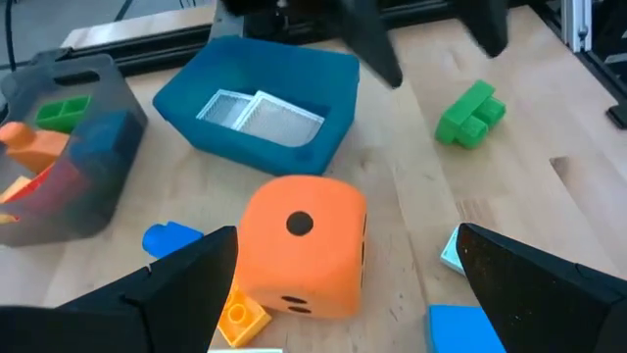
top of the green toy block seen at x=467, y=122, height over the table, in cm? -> 3.2 centimeters
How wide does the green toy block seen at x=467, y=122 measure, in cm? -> 4.1 centimeters
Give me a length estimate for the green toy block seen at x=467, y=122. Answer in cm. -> 6.2 centimeters
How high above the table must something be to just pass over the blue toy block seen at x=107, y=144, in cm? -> 7.2 centimeters
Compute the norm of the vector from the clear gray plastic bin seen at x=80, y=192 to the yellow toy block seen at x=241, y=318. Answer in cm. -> 19.4 centimeters
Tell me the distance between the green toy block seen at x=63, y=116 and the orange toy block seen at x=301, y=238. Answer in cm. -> 35.5 centimeters
